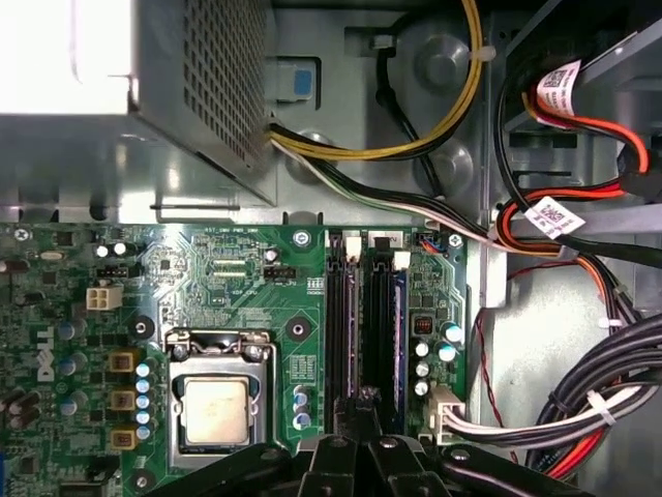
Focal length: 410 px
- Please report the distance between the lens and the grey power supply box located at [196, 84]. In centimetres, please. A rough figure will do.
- 8cm
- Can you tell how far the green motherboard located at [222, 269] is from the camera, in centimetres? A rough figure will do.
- 19cm
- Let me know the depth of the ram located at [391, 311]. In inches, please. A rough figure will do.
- 7in
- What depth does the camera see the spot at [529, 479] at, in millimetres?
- 92mm
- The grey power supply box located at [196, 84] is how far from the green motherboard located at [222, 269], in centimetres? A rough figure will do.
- 13cm
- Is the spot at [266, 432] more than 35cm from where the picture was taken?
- no
